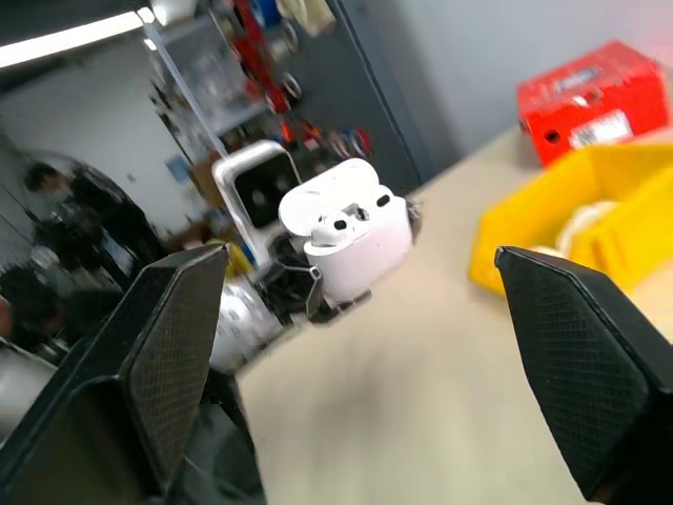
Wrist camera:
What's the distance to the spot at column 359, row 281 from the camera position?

about 195 millimetres

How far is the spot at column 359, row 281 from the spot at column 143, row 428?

about 141 millimetres

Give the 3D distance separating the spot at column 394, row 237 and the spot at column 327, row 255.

about 31 millimetres

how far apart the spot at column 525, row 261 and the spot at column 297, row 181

about 206 millimetres

